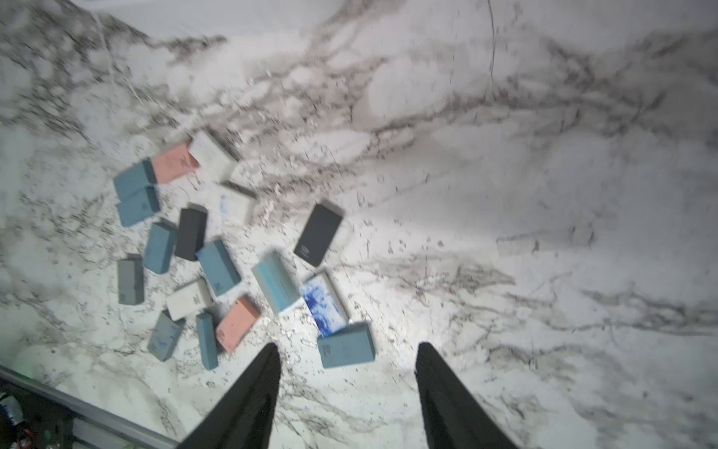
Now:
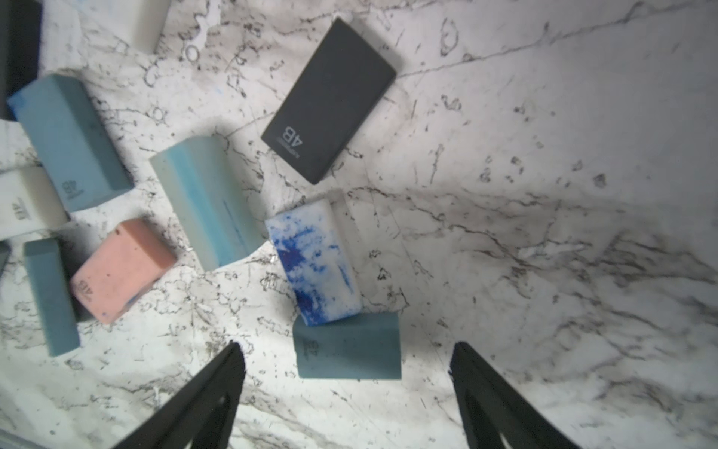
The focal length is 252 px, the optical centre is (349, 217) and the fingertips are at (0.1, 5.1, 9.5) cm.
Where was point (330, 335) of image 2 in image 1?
[334, 341]
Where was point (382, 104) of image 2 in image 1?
[340, 228]
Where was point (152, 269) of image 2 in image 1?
[251, 319]
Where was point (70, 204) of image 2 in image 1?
[215, 294]
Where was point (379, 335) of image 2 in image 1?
[359, 338]
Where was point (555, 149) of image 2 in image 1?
[416, 234]
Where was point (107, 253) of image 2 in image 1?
[232, 313]
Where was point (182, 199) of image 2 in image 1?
[264, 283]
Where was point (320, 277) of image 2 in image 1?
[325, 310]
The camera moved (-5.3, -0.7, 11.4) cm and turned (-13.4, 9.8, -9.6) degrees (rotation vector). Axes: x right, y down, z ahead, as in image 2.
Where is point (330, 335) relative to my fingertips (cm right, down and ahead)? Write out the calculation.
In image 1: (334, 341)
Lens distortion: small, but non-square pixels can throw off triangulation
Depth by eye ~ 10.4 cm
Right of the camera ~ -0.8 cm
Down from the camera ~ 4.5 cm
From the fingertips = (right, down, depth) - fingertips = (-0.8, 4.5, 10.4) - (0.1, 5.1, 9.5) = (-0.9, -0.6, 0.9) cm
Between the fingers? maybe
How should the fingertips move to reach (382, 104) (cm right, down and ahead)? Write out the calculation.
In image 1: (340, 228)
Lens distortion: small
Without the rotation = (340, 228) rotated by (13.4, -9.8, 9.6) degrees = (299, 163)
Shift in x = 299 - 382 = -83 px
Pixels from centre = 299 - 349 = -50 px
Depth = (focal length * move right - pixels from centre * move ahead) / shift = (252 * (-5.3) - (-50) * 11.4) / (-83) = (-1335.6 - (-570)) / (-83) = -765.6 / (-83) = 9.2 cm
Right of the camera ~ 1.2 cm
Down from the camera ~ -3.9 cm
From the fingertips = (right, down, depth) - fingertips = (1.2, -3.9, 9.2) - (0.1, 5.1, 9.5) = (1.1, -9.0, -0.3) cm
Between the fingers? no
